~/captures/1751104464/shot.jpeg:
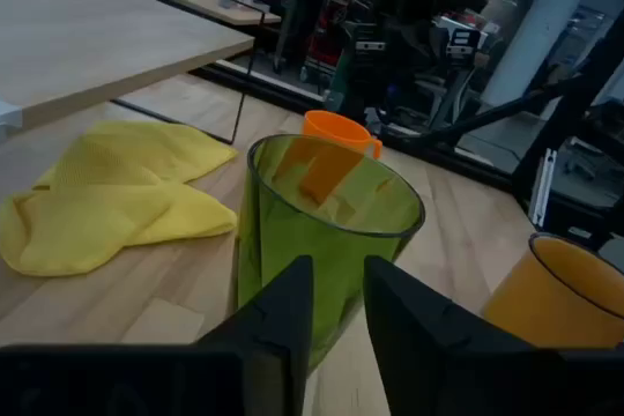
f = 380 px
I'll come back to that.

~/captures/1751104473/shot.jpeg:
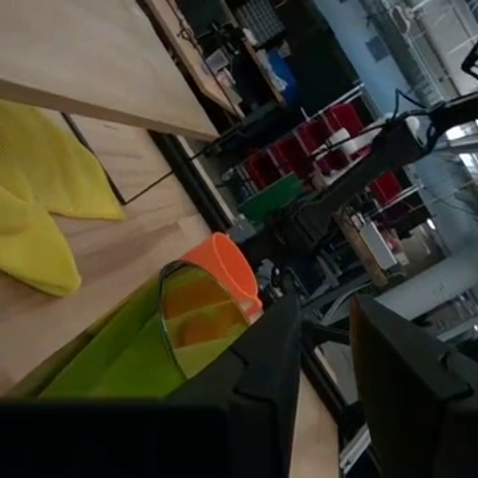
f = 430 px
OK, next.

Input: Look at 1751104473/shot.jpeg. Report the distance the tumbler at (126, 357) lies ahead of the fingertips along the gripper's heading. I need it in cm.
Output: 4.8 centimetres from the fingertips.
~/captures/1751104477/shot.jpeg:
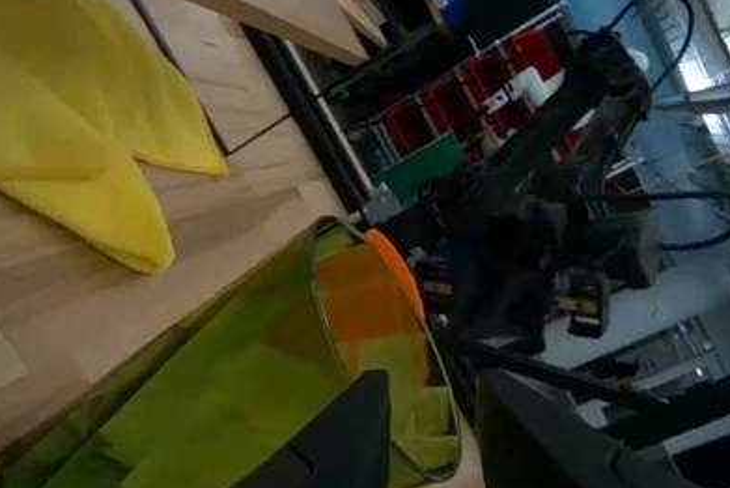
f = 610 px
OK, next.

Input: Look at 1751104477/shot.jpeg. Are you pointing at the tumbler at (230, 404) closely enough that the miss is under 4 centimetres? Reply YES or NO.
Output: NO.
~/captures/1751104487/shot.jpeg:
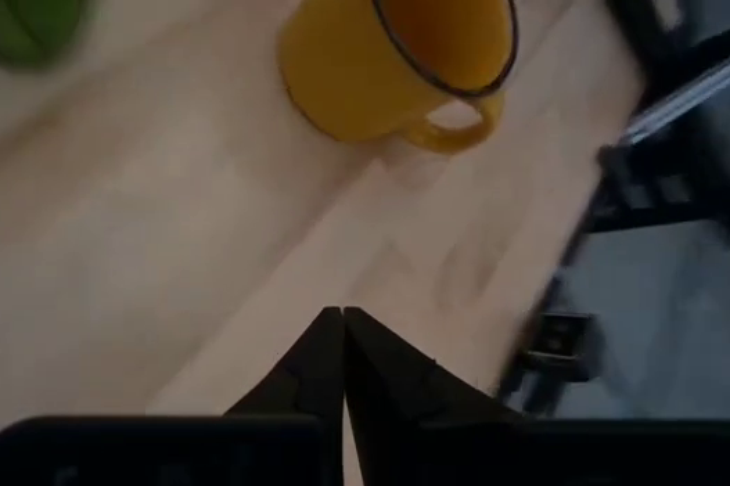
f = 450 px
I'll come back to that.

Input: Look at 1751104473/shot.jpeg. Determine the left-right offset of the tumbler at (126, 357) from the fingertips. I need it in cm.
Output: Roughly 7.5 centimetres to the left.
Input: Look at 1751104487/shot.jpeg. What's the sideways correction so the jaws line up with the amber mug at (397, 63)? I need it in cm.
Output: 3.7 centimetres to the right.
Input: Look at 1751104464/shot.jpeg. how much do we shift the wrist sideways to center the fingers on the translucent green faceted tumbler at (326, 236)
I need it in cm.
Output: Roughly 0.4 centimetres to the left for the translucent green faceted tumbler at (326, 236).
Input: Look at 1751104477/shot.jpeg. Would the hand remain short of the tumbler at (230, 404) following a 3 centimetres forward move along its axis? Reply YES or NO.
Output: YES.
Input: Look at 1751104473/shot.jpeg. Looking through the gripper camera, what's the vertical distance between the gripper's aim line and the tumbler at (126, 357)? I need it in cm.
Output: Should be 4.6 centimetres down.
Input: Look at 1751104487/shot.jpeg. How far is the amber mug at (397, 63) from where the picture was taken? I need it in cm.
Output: The amber mug at (397, 63) sits about 22.8 centimetres away.
